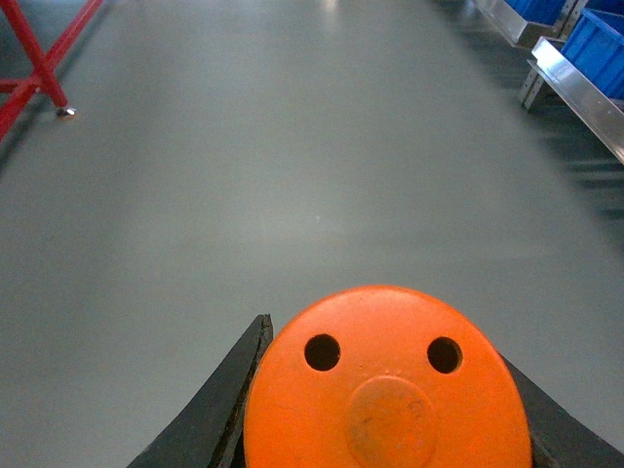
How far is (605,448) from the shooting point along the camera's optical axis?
0.06 meters

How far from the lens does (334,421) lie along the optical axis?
0.200ft

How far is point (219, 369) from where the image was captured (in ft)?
0.24

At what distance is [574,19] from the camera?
163.2 centimetres

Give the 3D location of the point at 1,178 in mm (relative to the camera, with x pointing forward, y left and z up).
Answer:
(1436, 1173, 236)

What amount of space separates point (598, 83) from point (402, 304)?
5.771 ft

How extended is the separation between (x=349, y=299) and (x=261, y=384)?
21 millimetres

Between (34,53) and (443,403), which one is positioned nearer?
(443,403)

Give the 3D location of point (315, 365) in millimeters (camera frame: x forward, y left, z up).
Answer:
(68, 1, -21)

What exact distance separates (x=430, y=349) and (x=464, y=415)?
11mm

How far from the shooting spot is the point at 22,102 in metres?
1.54

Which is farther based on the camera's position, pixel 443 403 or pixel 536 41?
pixel 536 41

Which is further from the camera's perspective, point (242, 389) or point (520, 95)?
point (520, 95)

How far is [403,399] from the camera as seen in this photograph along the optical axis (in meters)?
0.06

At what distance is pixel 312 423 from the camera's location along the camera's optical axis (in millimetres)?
62

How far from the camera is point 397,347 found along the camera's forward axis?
6.5 centimetres

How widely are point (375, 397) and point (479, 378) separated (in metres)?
0.02

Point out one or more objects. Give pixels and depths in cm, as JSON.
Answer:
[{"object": "round orange cap", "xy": [389, 385], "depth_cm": 6.3}]
